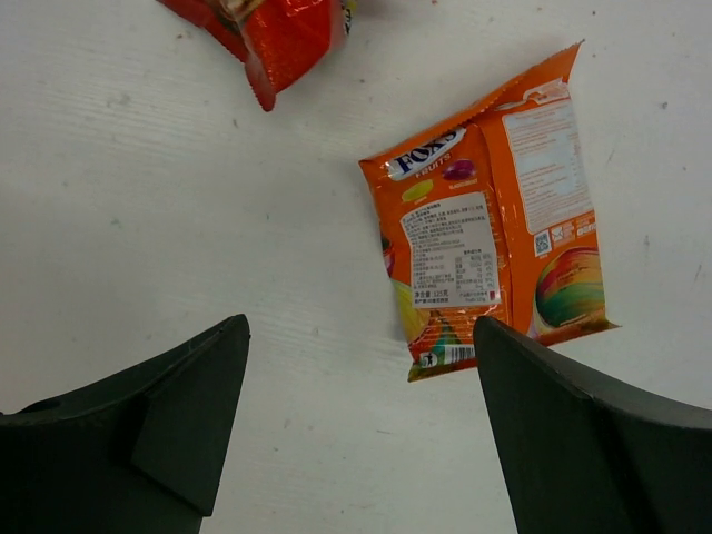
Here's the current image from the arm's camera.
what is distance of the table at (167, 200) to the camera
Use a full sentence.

The depth of the table at (167, 200) is 0.247 meters.

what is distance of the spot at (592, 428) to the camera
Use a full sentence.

The depth of the spot at (592, 428) is 0.073 meters.

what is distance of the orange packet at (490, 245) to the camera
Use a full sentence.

The depth of the orange packet at (490, 245) is 0.228 meters.

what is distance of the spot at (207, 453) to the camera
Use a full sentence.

The depth of the spot at (207, 453) is 0.110 meters.

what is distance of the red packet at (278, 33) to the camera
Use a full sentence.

The depth of the red packet at (278, 33) is 0.172 meters.

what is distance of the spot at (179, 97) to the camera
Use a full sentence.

The depth of the spot at (179, 97) is 0.235 meters.

